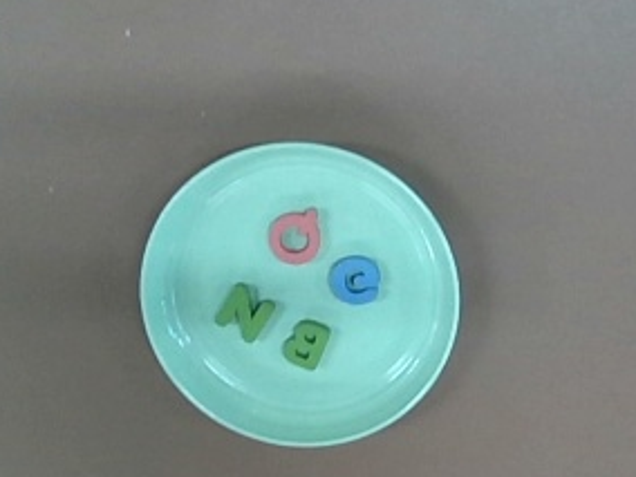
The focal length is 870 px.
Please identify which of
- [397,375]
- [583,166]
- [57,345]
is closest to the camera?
[583,166]

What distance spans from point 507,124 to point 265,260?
0.175 metres

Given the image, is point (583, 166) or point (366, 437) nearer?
point (583, 166)

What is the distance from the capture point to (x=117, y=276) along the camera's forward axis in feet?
1.912

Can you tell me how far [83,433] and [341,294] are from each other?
21.0cm

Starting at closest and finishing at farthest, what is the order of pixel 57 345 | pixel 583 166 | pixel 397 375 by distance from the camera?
pixel 583 166 < pixel 397 375 < pixel 57 345

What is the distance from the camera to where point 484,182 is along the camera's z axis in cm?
53.7

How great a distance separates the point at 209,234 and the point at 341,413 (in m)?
0.145

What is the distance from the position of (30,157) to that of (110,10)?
0.348ft

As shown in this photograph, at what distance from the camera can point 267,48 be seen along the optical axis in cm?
53.7

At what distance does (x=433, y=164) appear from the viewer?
0.539m

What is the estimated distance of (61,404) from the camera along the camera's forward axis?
24.00 inches

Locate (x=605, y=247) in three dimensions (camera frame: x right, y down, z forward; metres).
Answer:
(0.183, 0.005, 0.536)

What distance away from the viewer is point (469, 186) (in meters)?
0.539

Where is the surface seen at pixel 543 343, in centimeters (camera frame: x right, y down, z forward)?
(14.9, 6.9, 55.6)

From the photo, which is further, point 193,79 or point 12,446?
point 12,446

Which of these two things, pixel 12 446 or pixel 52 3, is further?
pixel 12 446

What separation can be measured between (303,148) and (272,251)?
0.243 feet

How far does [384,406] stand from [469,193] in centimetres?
14.9

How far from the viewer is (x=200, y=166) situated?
22.00 inches

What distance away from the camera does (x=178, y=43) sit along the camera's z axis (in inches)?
21.38

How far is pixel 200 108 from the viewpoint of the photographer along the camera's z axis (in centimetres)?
55.0

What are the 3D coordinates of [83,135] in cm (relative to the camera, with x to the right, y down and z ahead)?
(-14.2, -6.2, 56.4)
